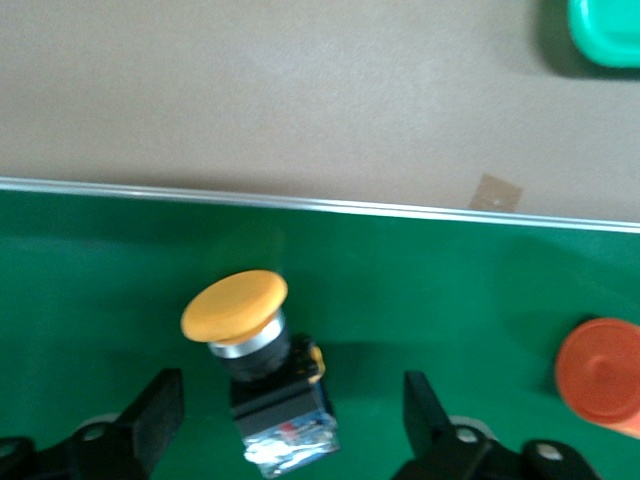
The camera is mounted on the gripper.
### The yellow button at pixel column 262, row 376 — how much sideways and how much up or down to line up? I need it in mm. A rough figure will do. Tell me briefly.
Roughly 14 millimeters to the left and 5 millimeters up.

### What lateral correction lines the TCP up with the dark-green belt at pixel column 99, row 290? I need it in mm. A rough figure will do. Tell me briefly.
Estimate: 78 millimeters to the left.

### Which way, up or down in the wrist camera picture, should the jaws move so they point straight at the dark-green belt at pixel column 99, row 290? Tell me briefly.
Shift up.

